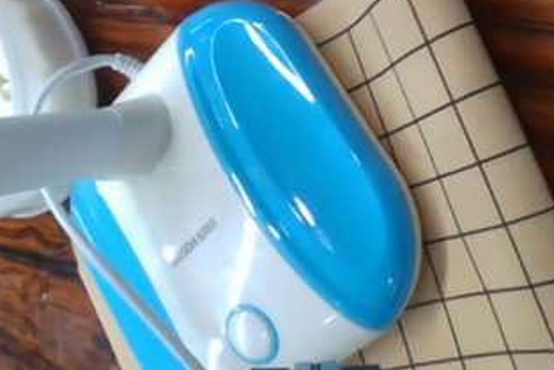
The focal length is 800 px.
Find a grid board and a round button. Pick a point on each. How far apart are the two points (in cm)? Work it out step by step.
Grid board: pixel (501, 340), depth ≈ 29.2 cm
Round button: pixel (253, 340), depth ≈ 32.9 cm
Difference across the image ≈ 9.4 cm
Depth difference = 32.9 - 29.2 = 3.7 cm
Distance = √(difference across the image² + depth difference²) = √(9.4² + 3.7²) = 10.1 cm
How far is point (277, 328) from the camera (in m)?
0.322
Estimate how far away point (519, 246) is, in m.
0.272
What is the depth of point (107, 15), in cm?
40.9
